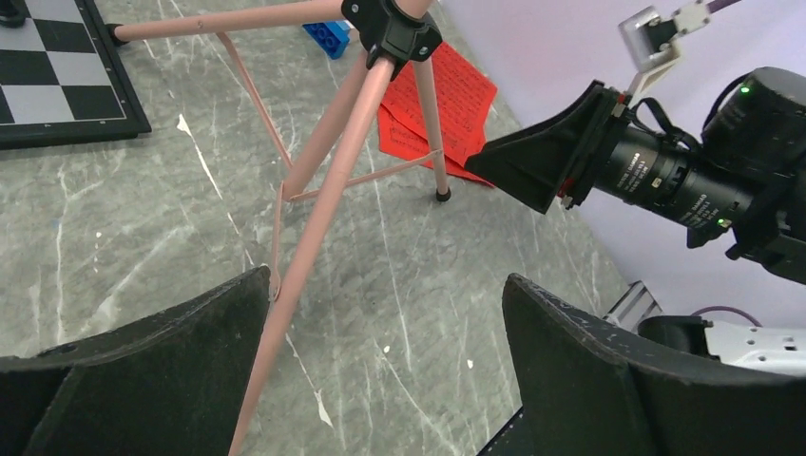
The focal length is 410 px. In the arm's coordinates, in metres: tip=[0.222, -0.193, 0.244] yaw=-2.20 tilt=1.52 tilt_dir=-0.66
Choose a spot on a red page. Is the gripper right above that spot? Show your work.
Red page: at (404, 144)
Where the gripper would land: (230, 402)
Gap right in the picture ≈ 0.144 m
Gap up in the picture ≈ 0.353 m
Picture right, in the arm's axes = (cos(yaw), sin(yaw)) = (cos(-2.20), sin(-2.20)) = (-0.589, -0.808)
Picture up, in the arm's axes = (-sin(yaw), cos(yaw)) = (0.808, -0.589)
Move = gap right × picture right + gap up × picture up = 0.144 × (-0.589, -0.808) + 0.353 × (0.808, -0.589) = (0.200, -0.324) m
Goal = tip + move = (0.222, -0.193) + (0.200, -0.324) = (0.422, -0.517) m
Distance to move = √(0.200² + (-0.324)²) = 0.381 m
Lined up (within 0.02 m)? 0.381 ≥ 0.02, so no
